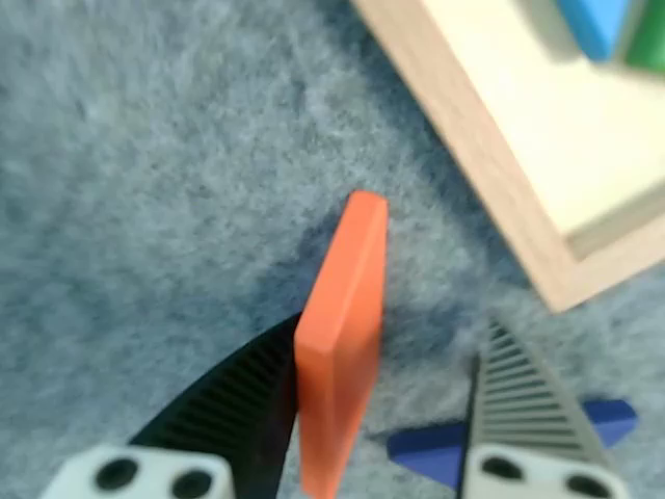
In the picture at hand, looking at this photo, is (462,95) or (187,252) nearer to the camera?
(462,95)

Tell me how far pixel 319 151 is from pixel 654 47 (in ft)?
0.204

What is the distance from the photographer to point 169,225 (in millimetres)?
107

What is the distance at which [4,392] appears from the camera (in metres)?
0.132

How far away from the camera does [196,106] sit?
9.5 cm

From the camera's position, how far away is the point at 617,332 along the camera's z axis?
118 mm

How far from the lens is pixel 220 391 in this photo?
0.094 metres

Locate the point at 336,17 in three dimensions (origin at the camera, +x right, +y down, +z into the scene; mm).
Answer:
(1, -43, 87)

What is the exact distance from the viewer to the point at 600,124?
9.3 cm

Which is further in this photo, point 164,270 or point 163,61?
point 164,270

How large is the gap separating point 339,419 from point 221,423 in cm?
2.8

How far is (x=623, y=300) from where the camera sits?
0.375 feet

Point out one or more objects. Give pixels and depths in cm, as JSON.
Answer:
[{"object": "tray", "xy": [468, 157], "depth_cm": 9.2}]

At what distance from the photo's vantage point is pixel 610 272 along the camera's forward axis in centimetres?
10.2

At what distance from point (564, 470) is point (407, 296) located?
0.052 metres

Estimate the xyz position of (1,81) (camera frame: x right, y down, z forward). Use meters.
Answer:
(-0.066, -0.034, 0.094)
